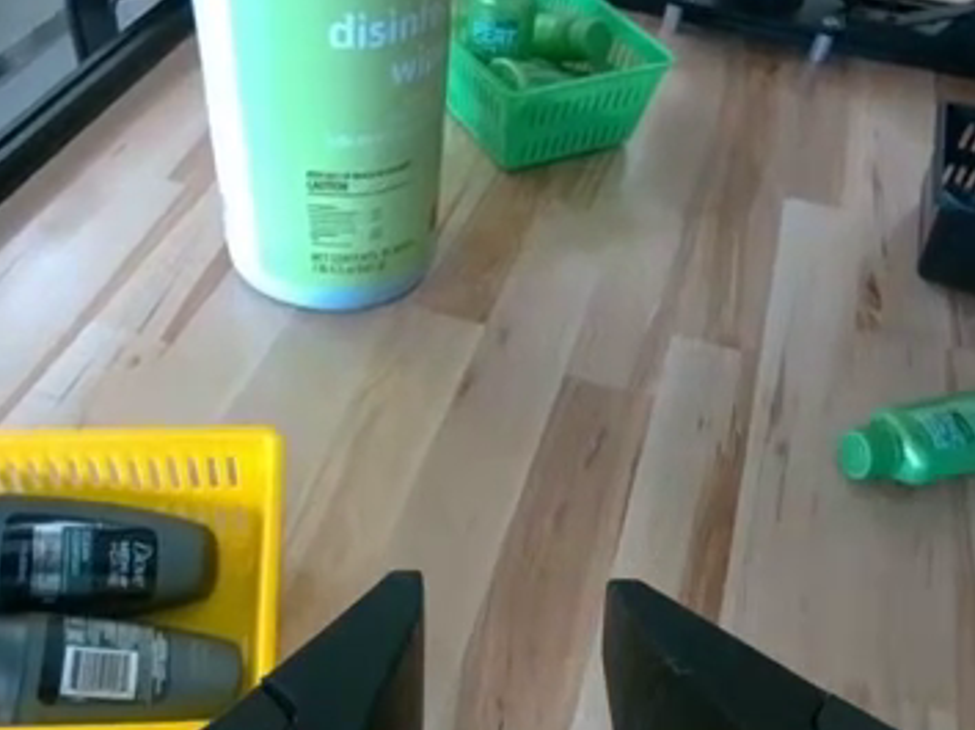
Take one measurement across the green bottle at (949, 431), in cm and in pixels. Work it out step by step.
Actual size ≈ 3.4 cm
Endpoints: (943, 396), (958, 475)
Apparent size = √((958 - 943)² + (475 - 396)²) = 80 px
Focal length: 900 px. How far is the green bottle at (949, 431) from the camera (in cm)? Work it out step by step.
Distance = focal length · actual size / apparent size = 900 · 3.4 / 80 = 38.2 cm
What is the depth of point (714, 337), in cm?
44.6
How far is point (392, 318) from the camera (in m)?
0.44
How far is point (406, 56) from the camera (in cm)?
35.0
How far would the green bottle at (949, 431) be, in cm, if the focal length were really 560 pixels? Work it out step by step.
Distance = focal length · actual size / apparent size = 560 · 3.4 / 80 = 23.8 cm
